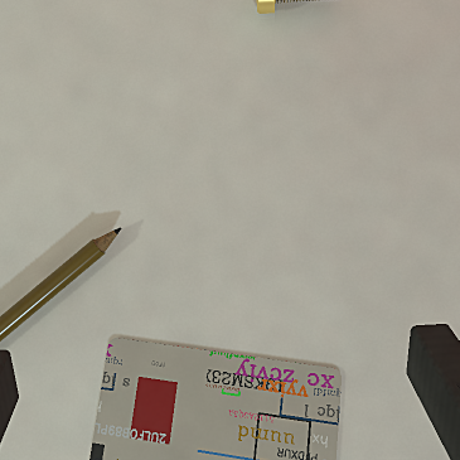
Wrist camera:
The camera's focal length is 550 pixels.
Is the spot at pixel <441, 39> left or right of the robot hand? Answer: right
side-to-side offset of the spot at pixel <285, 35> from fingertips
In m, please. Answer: 0.035 metres right
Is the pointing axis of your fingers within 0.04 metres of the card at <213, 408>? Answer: nope
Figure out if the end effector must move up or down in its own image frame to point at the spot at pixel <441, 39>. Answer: up
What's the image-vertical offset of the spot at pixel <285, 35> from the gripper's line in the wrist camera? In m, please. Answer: 0.037 metres up
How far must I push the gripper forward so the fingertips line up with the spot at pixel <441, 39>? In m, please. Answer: 0.142 metres
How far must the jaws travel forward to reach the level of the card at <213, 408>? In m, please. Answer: 0.076 metres
